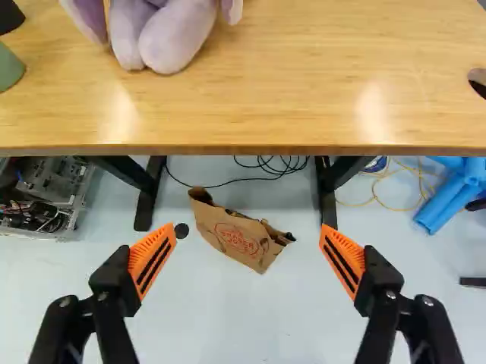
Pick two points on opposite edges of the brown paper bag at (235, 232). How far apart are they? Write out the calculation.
Actual size ≈ 31.8 cm
Edge pixels: (192, 210), (277, 254)
Size in the image = sqrt((277 - 192)^2 + (254 - 210)^2) = 96 px
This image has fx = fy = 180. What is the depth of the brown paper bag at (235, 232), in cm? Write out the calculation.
Distance from the camera = focal length * actual size / size in the image = 180 * 31.8 / 96 = 59.6 cm
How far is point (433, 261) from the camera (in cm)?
80.0
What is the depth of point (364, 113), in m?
0.210
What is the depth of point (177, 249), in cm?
82.7
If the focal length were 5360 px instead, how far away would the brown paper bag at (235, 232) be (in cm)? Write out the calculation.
Distance from the camera = focal length * actual size / size in the image = 5360 * 31.8 / 96 = 1775.5 cm
